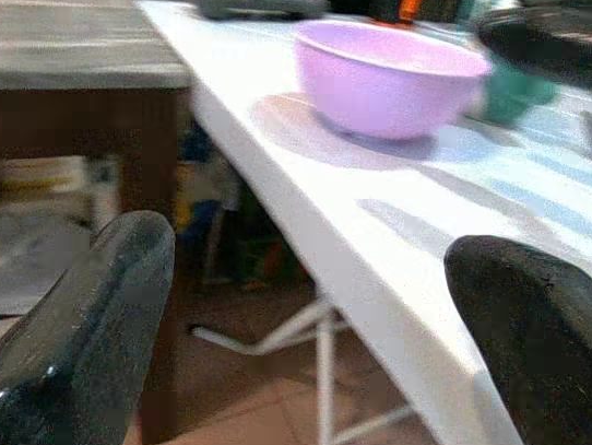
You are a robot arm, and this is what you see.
measured depth of the bowl near (385, 73)	0.27m
depth of the point at (174, 95)	0.42m
camera depth of the point at (353, 277)	0.23m
nearest pick (the point at (93, 188), the point at (572, 230))	The point at (572, 230)
the point at (456, 97) depth estimate	0.29m
the point at (363, 109) range from camera	0.30m
lens-to-point at (565, 227) distance	0.27m
